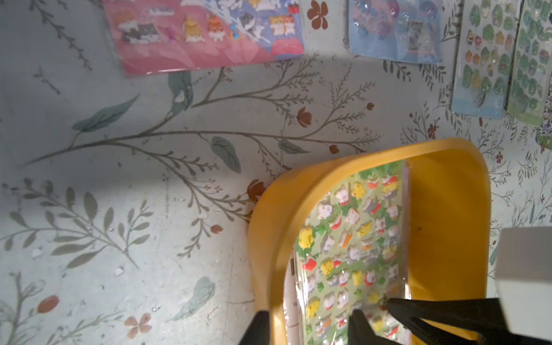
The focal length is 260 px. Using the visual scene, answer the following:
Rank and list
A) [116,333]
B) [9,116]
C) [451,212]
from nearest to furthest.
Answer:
[9,116] → [116,333] → [451,212]

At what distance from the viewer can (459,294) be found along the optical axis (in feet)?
0.57

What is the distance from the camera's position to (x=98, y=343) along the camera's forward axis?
0.450 feet

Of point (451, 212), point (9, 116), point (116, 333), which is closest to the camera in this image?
point (9, 116)

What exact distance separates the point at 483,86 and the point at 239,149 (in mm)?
264

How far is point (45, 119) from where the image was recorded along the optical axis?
11.9 cm

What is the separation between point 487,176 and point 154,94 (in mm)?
192

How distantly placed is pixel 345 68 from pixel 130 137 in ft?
0.44

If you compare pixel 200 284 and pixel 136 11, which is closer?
pixel 136 11

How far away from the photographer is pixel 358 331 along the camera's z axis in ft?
0.26

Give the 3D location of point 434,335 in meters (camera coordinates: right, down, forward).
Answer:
(0.108, 0.104, 0.165)

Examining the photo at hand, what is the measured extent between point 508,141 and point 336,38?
0.895ft

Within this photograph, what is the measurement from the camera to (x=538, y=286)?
0.226 feet

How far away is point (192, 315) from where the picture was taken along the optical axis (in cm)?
15.4

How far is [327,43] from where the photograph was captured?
0.553 ft

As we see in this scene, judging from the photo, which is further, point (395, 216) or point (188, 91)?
point (395, 216)

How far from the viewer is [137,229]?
5.43 inches

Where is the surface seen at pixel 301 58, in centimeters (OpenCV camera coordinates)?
(1.7, -6.6, 16.2)

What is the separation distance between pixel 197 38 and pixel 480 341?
221mm

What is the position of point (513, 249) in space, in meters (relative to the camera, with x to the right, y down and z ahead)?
(0.081, 0.024, 0.079)

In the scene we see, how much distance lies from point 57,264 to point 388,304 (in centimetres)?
19.2

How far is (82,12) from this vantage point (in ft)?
0.39

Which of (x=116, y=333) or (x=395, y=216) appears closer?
(x=116, y=333)
